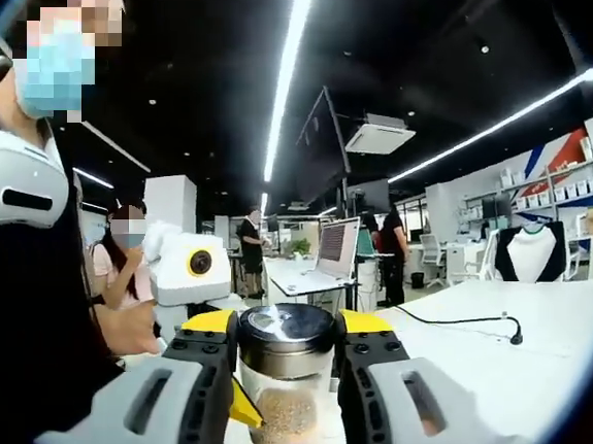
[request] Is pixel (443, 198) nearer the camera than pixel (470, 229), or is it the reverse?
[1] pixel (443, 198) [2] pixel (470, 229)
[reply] 2
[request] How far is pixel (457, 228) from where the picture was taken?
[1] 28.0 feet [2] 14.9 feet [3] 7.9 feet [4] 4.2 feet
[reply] 2
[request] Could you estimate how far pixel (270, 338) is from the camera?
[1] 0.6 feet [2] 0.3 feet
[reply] 2
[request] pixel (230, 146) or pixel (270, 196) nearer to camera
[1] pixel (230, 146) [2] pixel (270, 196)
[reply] 1
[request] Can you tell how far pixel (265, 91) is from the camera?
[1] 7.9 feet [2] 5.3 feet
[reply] 1
